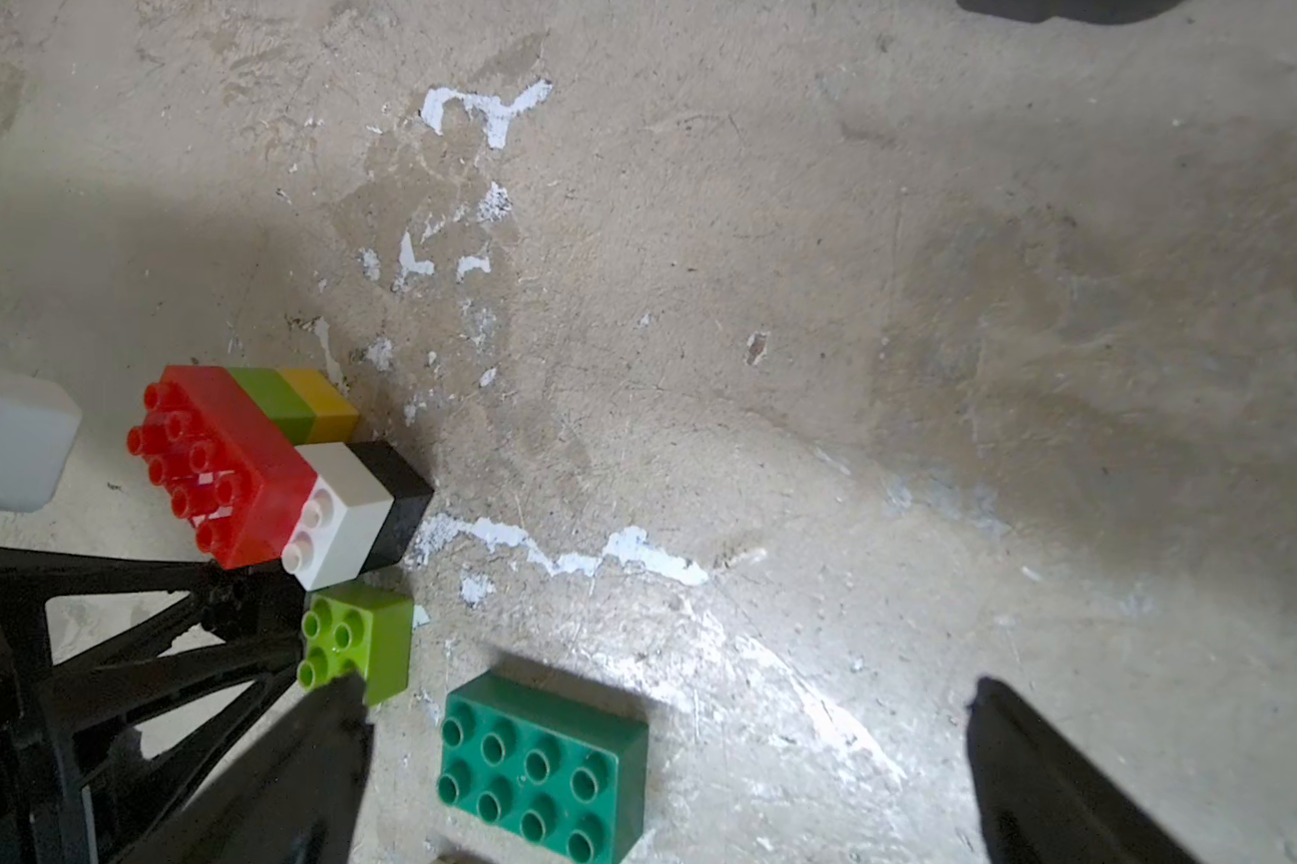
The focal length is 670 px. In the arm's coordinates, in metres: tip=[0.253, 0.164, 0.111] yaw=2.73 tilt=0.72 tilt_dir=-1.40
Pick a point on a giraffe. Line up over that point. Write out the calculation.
Giraffe: pixel (280, 469)
Spot straight below the gripper: (819, 576)
Gap right in the image ≈ -0.156 m
Gap up in the image ≈ 0.026 m
Image right, in the arm's axes = (cos(yaw), sin(yaw)) = (cos(2.73), sin(2.73)) = (-0.916, 0.400)
Image up, in the arm's axes = (-sin(yaw), cos(yaw)) = (-0.400, -0.916)
Move = gap right × image right + gap up × image up = -0.156 × (-0.916, 0.400) + 0.026 × (-0.400, -0.916) = (0.132, -0.086) m
Target = tip + move = (0.253, 0.164) + (0.132, -0.086) = (0.385, 0.078) m
Length of the move = √(0.132² + (-0.086)²) = 0.158 m
Lined up already (within 0.02 m)? 0.158 ≥ 0.02, so no
